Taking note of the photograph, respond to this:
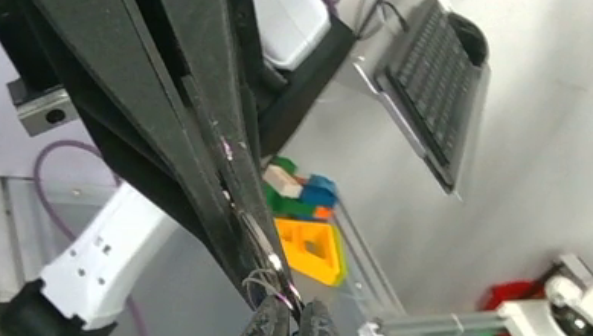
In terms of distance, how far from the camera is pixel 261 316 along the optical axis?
12.6 cm

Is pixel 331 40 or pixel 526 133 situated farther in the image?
pixel 526 133

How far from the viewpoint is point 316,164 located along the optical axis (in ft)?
4.271

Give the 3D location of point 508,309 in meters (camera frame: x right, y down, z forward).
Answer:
(0.338, 0.225, 1.018)

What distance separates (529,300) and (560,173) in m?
0.782

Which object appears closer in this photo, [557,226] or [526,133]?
[526,133]

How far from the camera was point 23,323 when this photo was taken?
54.4 centimetres

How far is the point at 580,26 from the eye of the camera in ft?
4.327

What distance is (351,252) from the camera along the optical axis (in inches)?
40.77

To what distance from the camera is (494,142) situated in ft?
4.955

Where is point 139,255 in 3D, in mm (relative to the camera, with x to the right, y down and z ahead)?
(-128, 72, 539)

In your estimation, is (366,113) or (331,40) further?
(366,113)

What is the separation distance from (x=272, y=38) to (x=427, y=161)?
288mm

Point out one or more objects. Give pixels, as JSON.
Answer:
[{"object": "thin ring wire", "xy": [269, 283]}]

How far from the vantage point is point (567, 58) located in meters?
1.381

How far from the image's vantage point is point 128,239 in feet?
1.748

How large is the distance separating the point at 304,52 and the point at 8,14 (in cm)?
31.4

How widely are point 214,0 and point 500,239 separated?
1852 millimetres
